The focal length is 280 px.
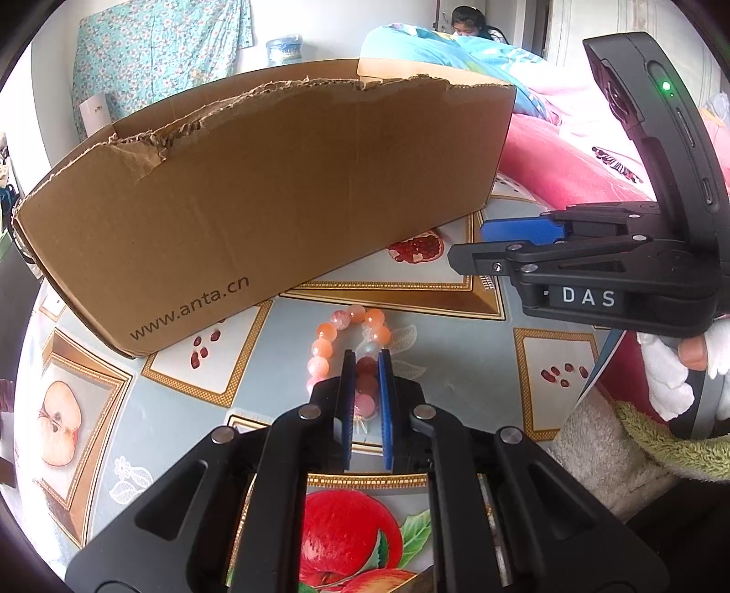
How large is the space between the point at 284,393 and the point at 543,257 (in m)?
0.126

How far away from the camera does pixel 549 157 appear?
0.277 metres

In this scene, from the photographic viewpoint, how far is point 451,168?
16.5 centimetres

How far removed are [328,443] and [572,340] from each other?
0.157m

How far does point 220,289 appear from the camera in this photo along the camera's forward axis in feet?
0.428

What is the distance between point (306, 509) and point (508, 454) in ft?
0.267

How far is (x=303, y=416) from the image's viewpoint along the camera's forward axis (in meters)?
0.075

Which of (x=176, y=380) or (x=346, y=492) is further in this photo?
(x=176, y=380)

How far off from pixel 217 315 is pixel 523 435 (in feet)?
0.502

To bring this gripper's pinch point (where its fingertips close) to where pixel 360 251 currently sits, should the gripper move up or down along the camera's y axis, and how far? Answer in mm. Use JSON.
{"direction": "up", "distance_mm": 59}

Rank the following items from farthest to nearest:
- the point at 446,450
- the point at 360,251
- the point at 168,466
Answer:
1. the point at 360,251
2. the point at 168,466
3. the point at 446,450

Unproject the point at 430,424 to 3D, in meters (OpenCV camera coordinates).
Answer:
(0.018, 0.038, 0.072)

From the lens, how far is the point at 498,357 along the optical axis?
13.4cm

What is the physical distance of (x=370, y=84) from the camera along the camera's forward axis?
3.81 inches

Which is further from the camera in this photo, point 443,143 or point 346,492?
point 443,143

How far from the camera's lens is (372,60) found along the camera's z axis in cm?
24.1

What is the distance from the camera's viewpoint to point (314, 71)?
0.246m

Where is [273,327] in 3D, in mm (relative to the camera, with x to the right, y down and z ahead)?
(-51, 20, 145)

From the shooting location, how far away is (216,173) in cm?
9.0

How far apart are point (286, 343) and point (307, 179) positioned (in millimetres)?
82

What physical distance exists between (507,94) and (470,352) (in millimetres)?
174

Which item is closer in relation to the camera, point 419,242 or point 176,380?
point 176,380

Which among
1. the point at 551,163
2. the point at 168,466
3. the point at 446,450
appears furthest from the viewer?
the point at 551,163

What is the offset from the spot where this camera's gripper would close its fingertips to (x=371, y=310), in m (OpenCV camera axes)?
(0.002, -0.024, 0.017)

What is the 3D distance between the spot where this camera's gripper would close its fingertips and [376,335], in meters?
0.015

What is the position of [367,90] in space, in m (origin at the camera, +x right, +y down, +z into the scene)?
(0.000, -0.087, 0.099)

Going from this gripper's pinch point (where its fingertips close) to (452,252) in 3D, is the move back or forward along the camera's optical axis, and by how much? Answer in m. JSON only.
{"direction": "forward", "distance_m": 0.025}
